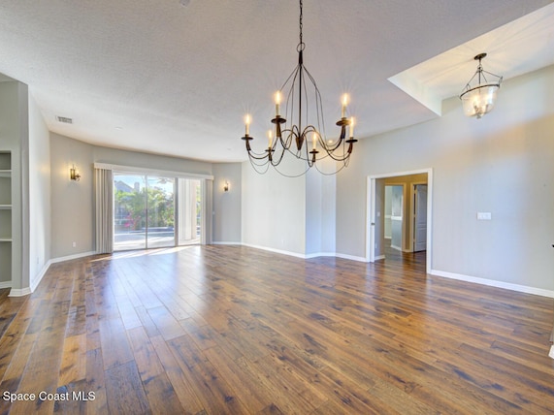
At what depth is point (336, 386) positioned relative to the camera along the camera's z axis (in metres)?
1.65

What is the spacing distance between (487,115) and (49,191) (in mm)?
8025

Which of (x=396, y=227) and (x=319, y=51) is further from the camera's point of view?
(x=396, y=227)

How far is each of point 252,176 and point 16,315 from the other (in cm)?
579

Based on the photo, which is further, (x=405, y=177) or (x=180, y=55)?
(x=405, y=177)

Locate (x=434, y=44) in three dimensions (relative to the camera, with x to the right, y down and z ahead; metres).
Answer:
(1.49, -1.55, 2.32)

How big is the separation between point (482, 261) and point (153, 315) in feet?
15.9

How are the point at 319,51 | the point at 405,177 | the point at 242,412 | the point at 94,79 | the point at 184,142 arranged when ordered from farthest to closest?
the point at 405,177
the point at 184,142
the point at 94,79
the point at 319,51
the point at 242,412

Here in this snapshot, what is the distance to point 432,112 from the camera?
13.5ft

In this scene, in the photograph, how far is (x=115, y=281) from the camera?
3900 millimetres

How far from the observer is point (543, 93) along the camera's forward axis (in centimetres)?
334

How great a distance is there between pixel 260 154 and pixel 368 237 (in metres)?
3.56

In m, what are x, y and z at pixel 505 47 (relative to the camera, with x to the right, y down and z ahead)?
(2.70, -1.89, 2.91)

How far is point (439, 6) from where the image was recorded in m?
1.89

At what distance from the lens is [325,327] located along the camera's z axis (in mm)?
2485

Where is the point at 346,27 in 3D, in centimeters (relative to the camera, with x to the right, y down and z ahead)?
(60, -155, 210)

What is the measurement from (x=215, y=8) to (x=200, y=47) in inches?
20.9

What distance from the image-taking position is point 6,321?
8.22 ft

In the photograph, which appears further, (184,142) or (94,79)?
(184,142)

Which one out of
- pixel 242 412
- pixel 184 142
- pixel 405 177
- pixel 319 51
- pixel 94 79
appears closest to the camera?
pixel 242 412

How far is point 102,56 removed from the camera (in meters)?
2.48

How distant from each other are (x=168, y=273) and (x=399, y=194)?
675cm

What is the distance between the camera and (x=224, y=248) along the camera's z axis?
23.7 ft
